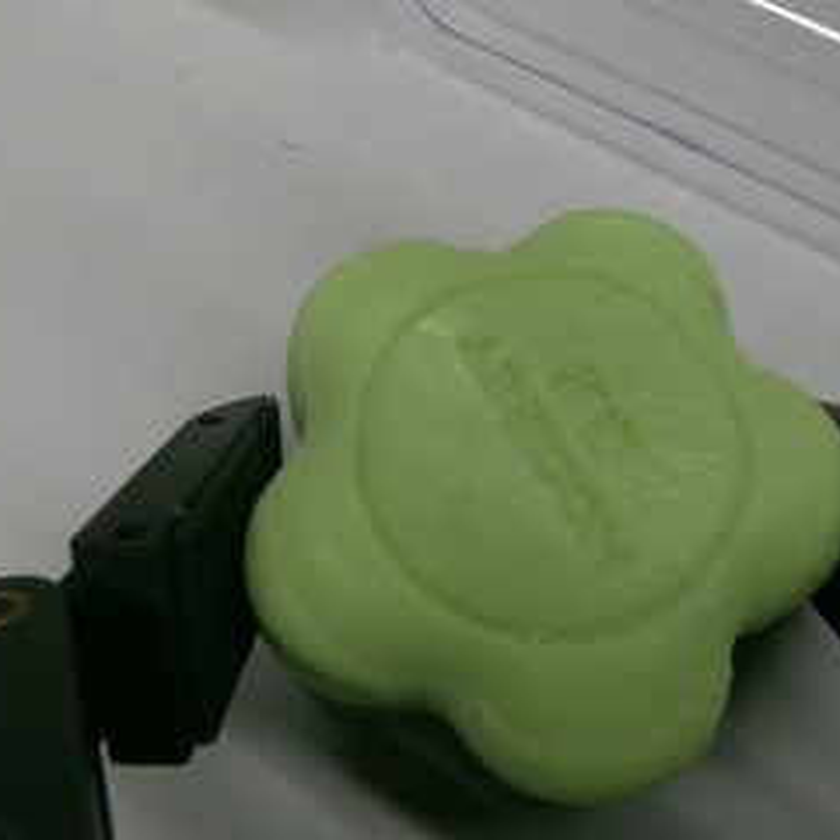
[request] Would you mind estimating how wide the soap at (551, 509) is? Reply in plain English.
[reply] Measured across, the soap at (551, 509) comes to 0.051 metres.
